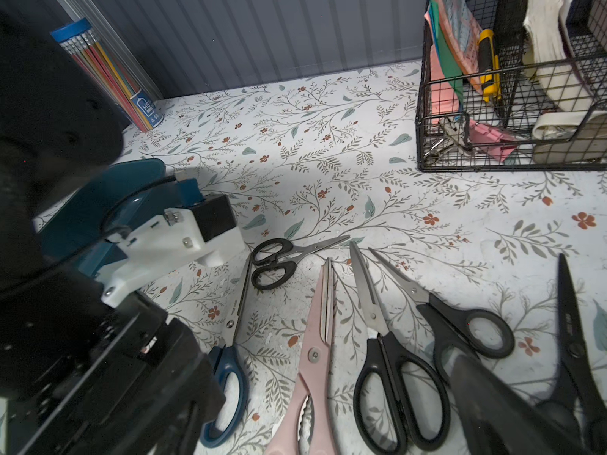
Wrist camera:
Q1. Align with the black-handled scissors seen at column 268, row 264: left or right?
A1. Going by the photo, left.

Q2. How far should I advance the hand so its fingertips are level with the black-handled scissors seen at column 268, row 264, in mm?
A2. Around 186 mm to go.

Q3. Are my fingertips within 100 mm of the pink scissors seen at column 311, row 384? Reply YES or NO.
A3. NO

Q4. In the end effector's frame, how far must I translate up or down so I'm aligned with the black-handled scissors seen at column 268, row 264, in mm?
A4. You'd move 88 mm down.

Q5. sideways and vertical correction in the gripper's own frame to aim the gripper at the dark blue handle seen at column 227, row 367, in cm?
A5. Move 10.1 cm left and 13.1 cm down.

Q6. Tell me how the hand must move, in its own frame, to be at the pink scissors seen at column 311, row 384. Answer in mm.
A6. The gripper should go 20 mm left, 121 mm down and 72 mm forward.

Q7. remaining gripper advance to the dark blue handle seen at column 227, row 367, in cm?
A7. Around 9.4 cm forward.

